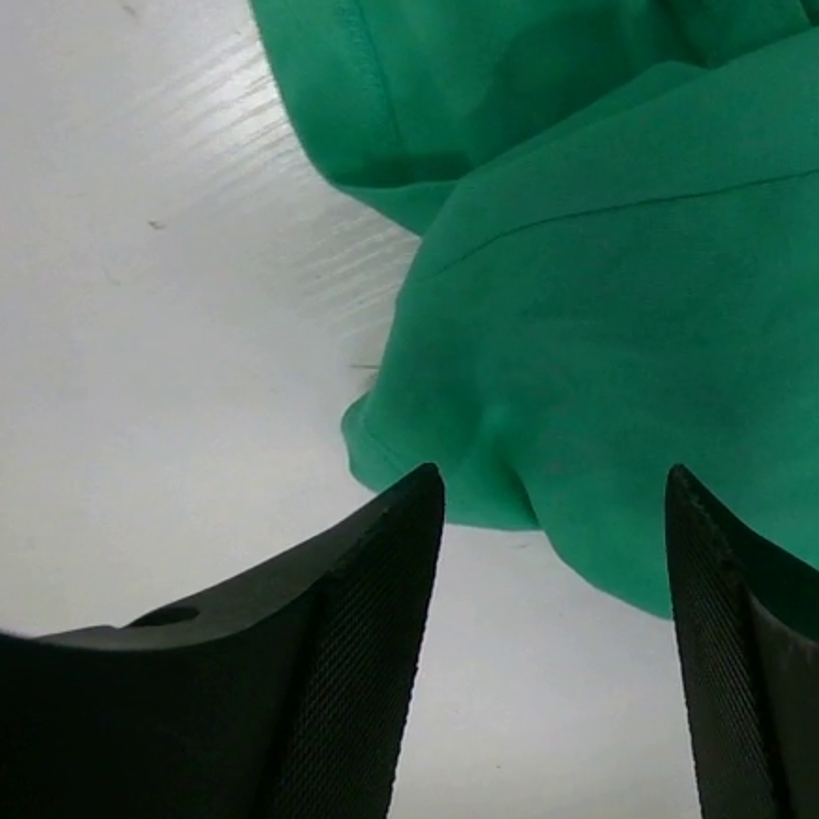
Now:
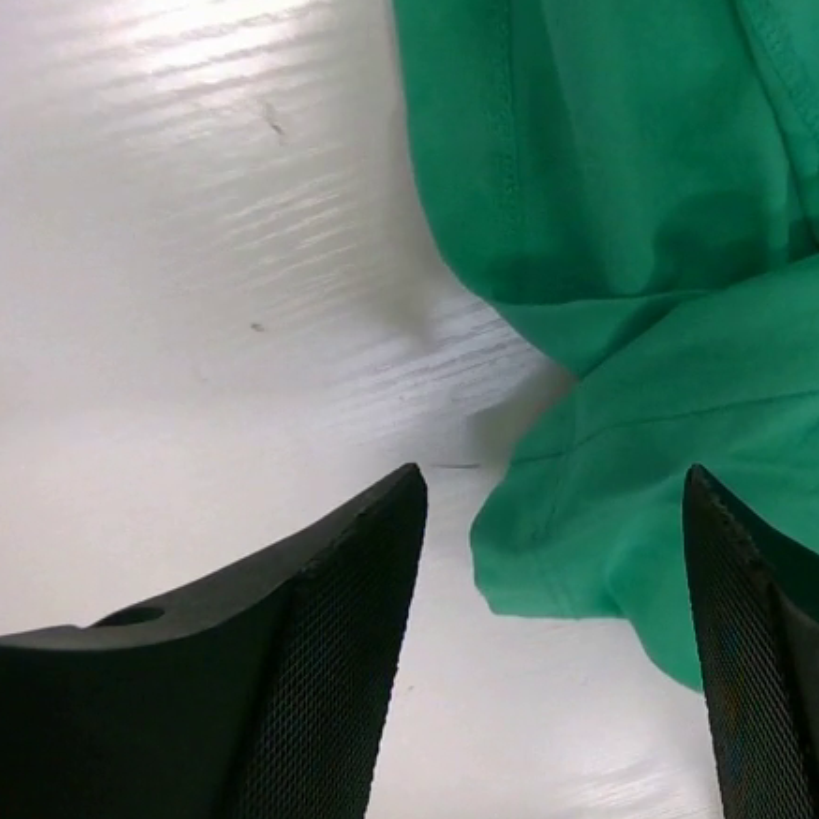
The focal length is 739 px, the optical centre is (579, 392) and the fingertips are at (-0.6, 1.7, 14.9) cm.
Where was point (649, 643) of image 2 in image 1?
[577, 560]
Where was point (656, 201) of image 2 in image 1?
[495, 33]
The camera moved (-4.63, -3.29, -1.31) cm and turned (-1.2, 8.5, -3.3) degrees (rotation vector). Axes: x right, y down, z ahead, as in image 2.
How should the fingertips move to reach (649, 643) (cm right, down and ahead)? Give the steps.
In image 1: (577, 560)
Lens distortion: small
With the camera's turn undone = (577, 560) rotated by (1.2, -8.5, 3.3) degrees = (457, 542)
Disparity in x = 457 - 649 = -192 px
Pixels from centre = 457 - 579 = -122 px
Depth = (focal length * move right - pixels from centre * move ahead) / disparity = (739 * (-4.63) - (-122) * (-1.31)) / (-192) = (-3421.57 - 159.82) / (-192) = -3581.39 / (-192) = 18.7 cm
Right of the camera = (x - centre x) * depth / focal length = (649 - 579) * 18.7 / 739 = 1.8 cm
Down from the camera = (y - centre y) * depth / focal length = (643 - 392) * 18.7 / 739 = 6.4 cm
From the fingertips = (right, down, depth) - fingertips = (1.8, 6.4, 18.7) - (-0.6, 1.7, 14.9) = (2.4, 4.7, 3.8) cm
Would closing now pinch that exact spot? no
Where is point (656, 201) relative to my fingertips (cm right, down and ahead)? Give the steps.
In image 1: (495, 33)
Lens distortion: small
With the camera's turn undone = (495, 33) rotated by (1.2, -8.5, 3.3) degrees = (402, -4)
Disparity in x = 402 - 656 = -254 px
Pixels from centre = 402 - 579 = -177 px
Depth = (focal length * move right - pixels from centre * move ahead) / disparity = (739 * (-4.63) - (-177) * (-1.31)) / (-254) = (-3421.57 - 231.87) / (-254) = -3653.44 / (-254) = 14.4 cm
Right of the camera = (x - centre x) * depth / focal length = (656 - 579) * 14.4 / 739 = 1.5 cm
Down from the camera = (y - centre y) * depth / focal length = (201 - 392) * 14.4 / 739 = -3.7 cm
From the fingertips = (right, down, depth) - fingertips = (1.5, -3.7, 14.4) - (-0.6, 1.7, 14.9) = (2.1, -5.4, -0.5) cm
Would closing now pinch that exact spot? no
